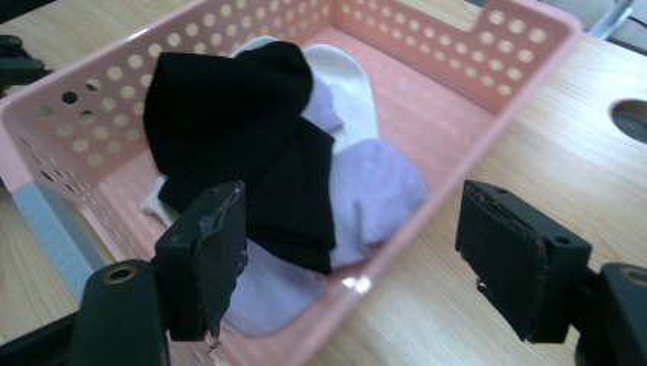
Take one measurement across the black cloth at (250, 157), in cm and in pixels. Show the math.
Real span ≈ 12.8 cm
Opposite edges: (155, 159), (330, 156)
Span in the image = sqrt((330 - 155)^2 + (159 - 156)^2) = 175 px
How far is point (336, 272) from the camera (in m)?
0.208
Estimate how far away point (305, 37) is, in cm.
32.1
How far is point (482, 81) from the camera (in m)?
0.265
